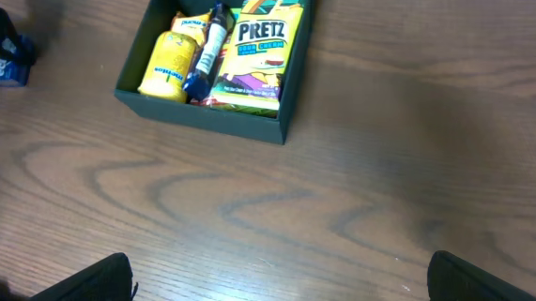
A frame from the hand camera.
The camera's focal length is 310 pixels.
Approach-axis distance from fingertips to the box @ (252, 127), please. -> 26.7 cm
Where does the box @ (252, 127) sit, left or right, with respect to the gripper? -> left
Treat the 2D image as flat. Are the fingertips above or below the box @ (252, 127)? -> below
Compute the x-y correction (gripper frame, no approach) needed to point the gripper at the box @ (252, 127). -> 2.9 cm to the left, 3.6 cm down
